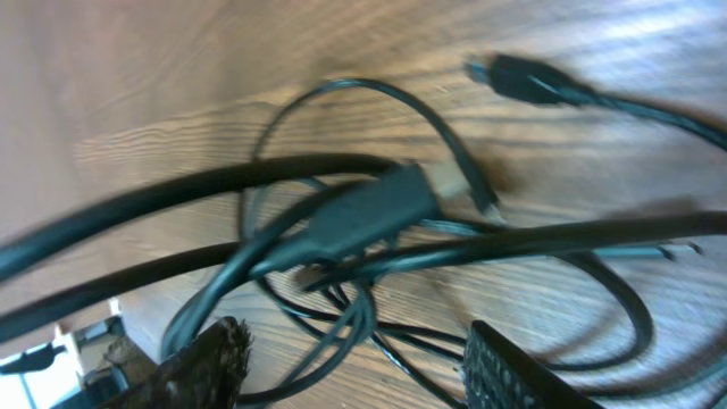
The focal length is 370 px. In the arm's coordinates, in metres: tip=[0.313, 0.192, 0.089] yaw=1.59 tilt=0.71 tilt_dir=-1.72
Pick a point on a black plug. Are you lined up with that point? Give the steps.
Black plug: pixel (524, 80)
Where the gripper would land if lowered vertically: (504, 229)
Gap right in the image ≈ 0.000 m
Gap up in the image ≈ 0.064 m
Image right, in the arm's axes = (cos(yaw), sin(yaw)) = (cos(1.59), sin(1.59)) = (-0.019, 1.000)
Image up, in the arm's axes = (-sin(yaw), cos(yaw)) = (-1.000, -0.019)
Move = gap right × image right + gap up × image up = 0.000 × (-0.019, 1.000) + 0.064 × (-1.000, -0.019) = (-0.064, -0.001) m
New position = tip + move = (0.313, 0.192) + (-0.064, -0.001) = (0.249, 0.191) m
Distance to move = √((-0.064)² + (-0.001)²) = 0.064 m
Lined up (within 0.02 m)? 0.064 ≥ 0.02, so no
